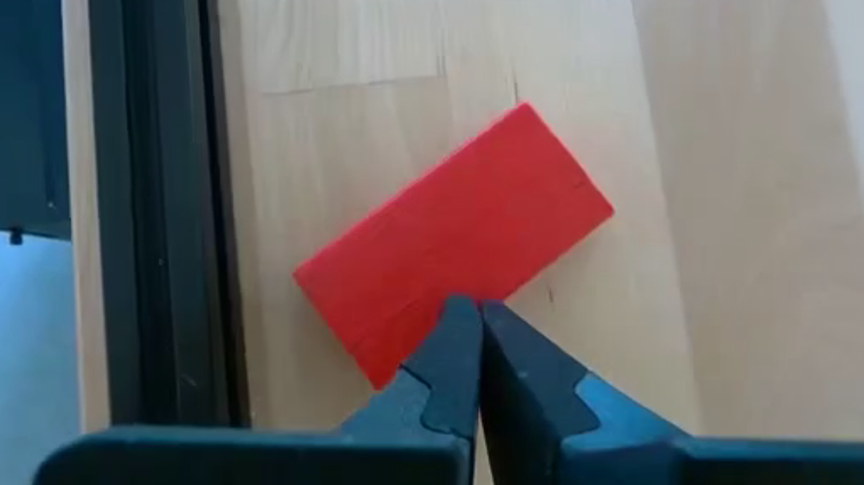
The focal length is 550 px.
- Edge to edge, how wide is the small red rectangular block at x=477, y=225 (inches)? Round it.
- Maybe 1 inch.
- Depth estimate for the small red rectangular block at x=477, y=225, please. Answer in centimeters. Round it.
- About 10 centimeters.
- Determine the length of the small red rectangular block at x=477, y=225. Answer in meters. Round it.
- 0.05 meters, roughly.
